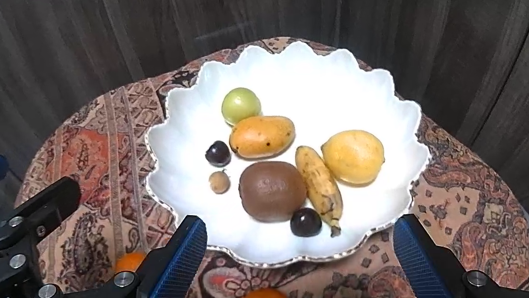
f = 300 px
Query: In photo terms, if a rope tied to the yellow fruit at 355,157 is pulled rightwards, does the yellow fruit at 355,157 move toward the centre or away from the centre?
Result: away from the centre
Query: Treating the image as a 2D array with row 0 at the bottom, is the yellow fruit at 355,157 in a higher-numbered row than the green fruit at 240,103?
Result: no
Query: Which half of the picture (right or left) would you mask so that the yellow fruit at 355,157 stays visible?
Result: left
